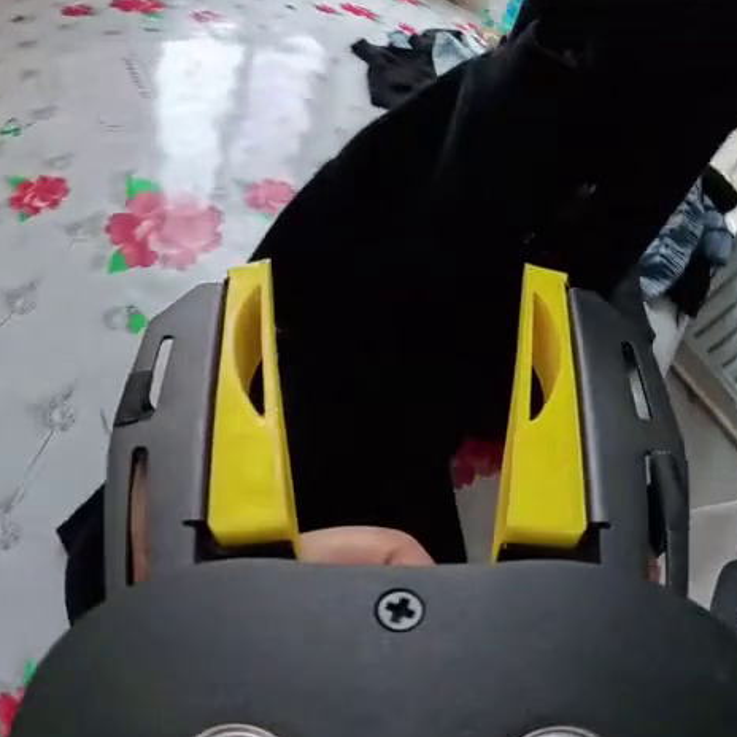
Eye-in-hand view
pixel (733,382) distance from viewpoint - 67 in
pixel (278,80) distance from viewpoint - 27 in
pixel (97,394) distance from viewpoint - 13 in
